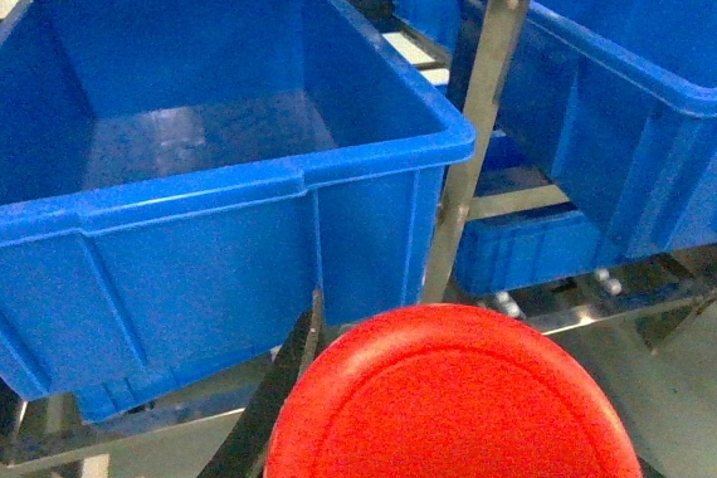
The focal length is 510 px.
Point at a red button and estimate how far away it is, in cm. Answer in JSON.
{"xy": [459, 419], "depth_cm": 6.1}
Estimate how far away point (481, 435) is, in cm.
5.8
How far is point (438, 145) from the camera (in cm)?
30.7
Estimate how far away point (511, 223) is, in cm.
88.8
